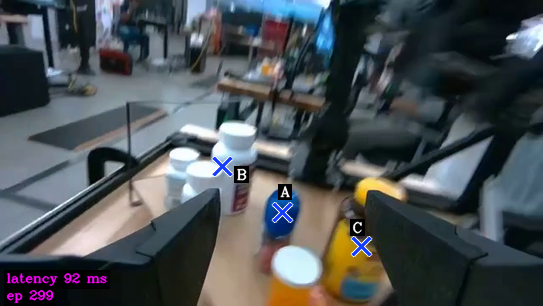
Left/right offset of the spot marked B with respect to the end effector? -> left 0.083m
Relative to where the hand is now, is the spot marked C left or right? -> right
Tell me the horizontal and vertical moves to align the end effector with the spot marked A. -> left 0.001m; down 0.115m
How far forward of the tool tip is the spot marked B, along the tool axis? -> ~0.265m
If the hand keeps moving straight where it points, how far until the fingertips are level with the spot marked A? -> ~0.180m
